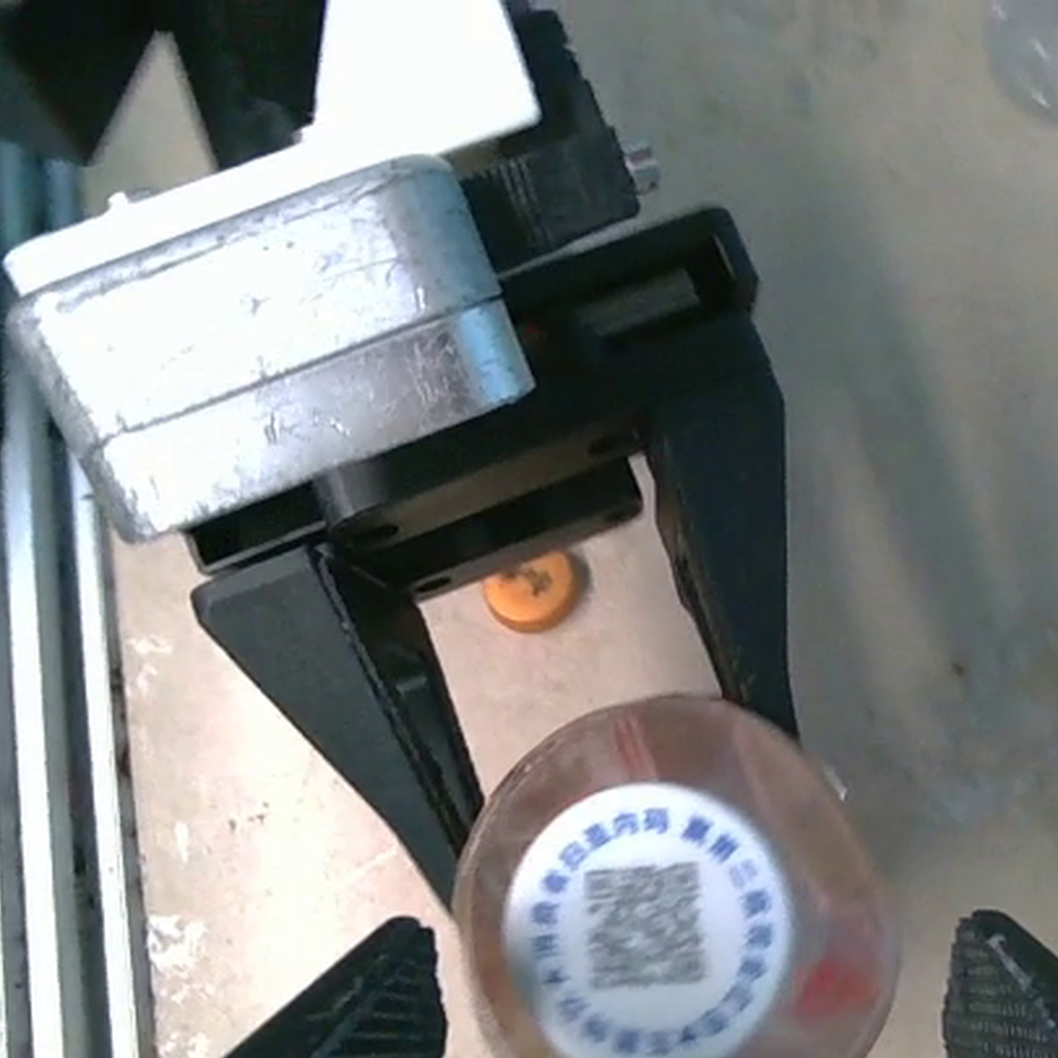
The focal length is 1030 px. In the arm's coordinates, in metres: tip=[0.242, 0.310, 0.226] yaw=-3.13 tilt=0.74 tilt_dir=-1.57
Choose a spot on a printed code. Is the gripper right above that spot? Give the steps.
Printed code: pixel (652, 939)
Spot straight below the gripper: (693, 963)
Offset right in the image ≈ -0.004 m
Offset up in the image ≈ 0.002 m
Image right, in the arm's axes = (cos(yaw), sin(yaw)) = (cos(-3.13), sin(-3.13)) = (-1.000, -0.012)
Image up, in the arm's axes = (-sin(yaw), cos(yaw)) = (0.012, -1.000)
Move = offset right × image right + offset up × image up = -0.004 × (-1.000, -0.012) + 0.002 × (0.012, -1.000) = (0.004, -0.002) m
Target = tip + move = (0.242, 0.310) + (0.004, -0.002) = (0.246, 0.308) m
Length of the move = √(0.004² + (-0.002)²) = 0.004 m
Lined up (within 0.02 m)? 0.004 < 0.02, so yes
